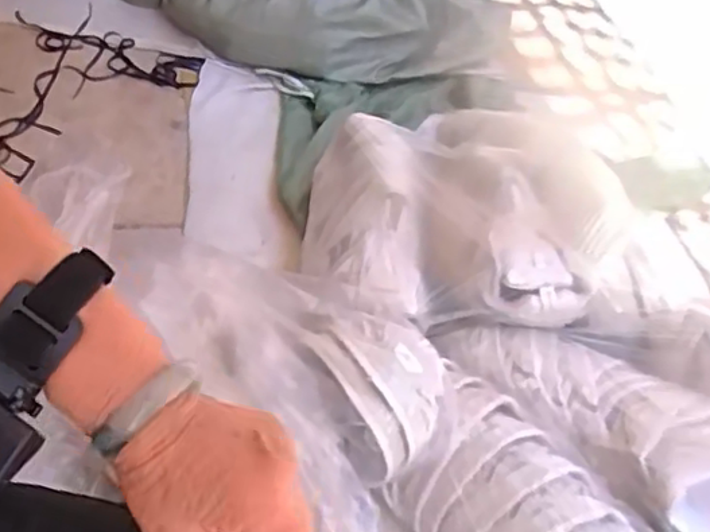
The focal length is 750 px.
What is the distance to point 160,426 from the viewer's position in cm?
33.4

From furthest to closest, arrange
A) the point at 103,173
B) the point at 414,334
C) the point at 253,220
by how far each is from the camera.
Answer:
1. the point at 253,220
2. the point at 103,173
3. the point at 414,334

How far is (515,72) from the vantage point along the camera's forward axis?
148.8 centimetres

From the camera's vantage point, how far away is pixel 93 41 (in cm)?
136.0

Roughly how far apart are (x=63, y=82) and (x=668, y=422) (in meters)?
1.07

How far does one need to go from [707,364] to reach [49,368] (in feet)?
2.68

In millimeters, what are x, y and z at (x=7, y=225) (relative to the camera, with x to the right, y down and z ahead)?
(-156, -18, 321)

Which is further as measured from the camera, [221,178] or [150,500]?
[221,178]

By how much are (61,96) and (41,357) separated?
3.508 ft

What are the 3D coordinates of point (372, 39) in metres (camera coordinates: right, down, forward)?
(0.030, -0.410, 1.329)

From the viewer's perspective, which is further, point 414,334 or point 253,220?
point 253,220

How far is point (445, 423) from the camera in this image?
78.2 cm

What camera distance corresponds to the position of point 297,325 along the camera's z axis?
79.1 centimetres

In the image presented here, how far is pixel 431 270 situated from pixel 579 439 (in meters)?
0.23

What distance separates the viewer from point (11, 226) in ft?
1.05

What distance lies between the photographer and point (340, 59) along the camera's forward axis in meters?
1.35

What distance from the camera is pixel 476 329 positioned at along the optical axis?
921 mm

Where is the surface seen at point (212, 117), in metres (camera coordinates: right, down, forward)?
(-0.248, -0.257, 1.258)

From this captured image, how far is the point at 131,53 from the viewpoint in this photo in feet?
4.45

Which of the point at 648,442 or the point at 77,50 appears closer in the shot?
the point at 648,442

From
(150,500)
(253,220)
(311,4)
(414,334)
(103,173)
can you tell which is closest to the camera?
(150,500)

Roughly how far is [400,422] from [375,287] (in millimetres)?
203

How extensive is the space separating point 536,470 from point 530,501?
2.9cm
